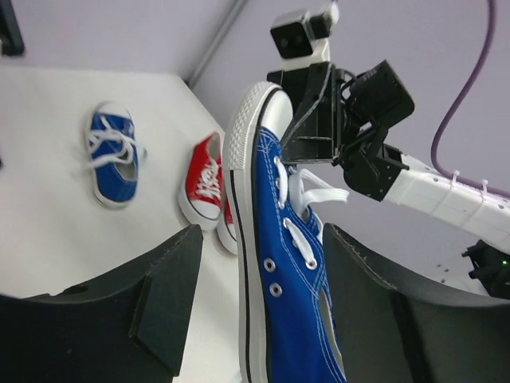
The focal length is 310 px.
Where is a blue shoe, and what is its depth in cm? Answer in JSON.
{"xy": [110, 141], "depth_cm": 54.8}
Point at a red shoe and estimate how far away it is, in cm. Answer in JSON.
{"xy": [201, 191], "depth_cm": 63.8}
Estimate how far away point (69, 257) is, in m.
0.451
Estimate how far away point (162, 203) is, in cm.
61.9
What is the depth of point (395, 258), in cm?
82.1
